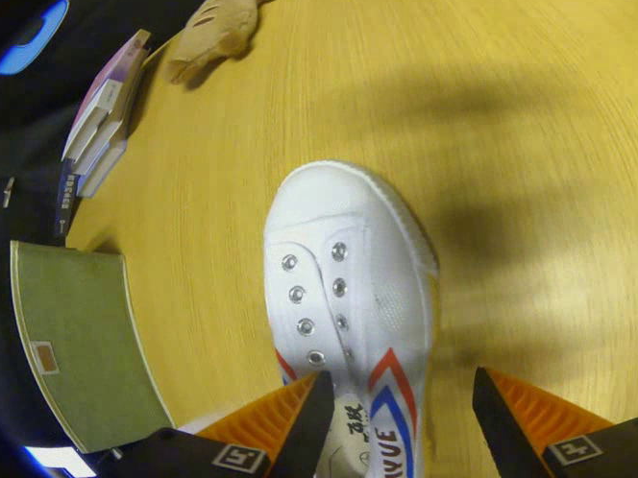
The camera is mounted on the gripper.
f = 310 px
Prompt: What's the distance to point 287,154 from the camera position, in meters?
Response: approximately 0.218 m

Prompt: Is point 253,358 nearer the camera than point 300,185 is? Reply YES or NO.
Response: NO

Prompt: Estimate depth: point 211,414. Give it in meters.
Response: approximately 0.261 m

Prompt: How far back from the lens is point 214,292, in meters?
Response: approximately 0.254 m

Prompt: Point 607,329 is how far from the camera, in meters?
Response: approximately 0.096 m

Prompt: Distance of point 483,260 from the lens, in meters?
Response: approximately 0.137 m

